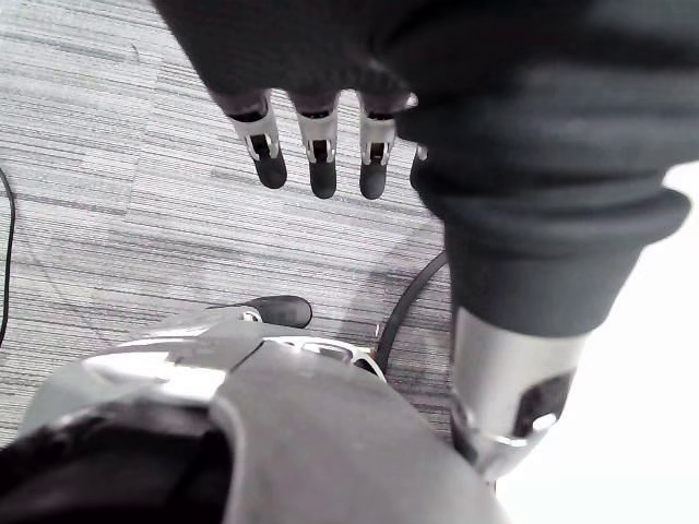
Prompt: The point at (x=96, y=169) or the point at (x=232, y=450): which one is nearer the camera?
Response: point at (x=232, y=450)

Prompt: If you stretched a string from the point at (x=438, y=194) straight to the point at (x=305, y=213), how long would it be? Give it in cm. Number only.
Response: 53.2

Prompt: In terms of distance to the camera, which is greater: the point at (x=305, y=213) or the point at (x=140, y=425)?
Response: point at (x=305, y=213)

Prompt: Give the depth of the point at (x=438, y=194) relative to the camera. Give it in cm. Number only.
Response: 6.3

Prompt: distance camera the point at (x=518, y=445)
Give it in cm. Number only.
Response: 7.5

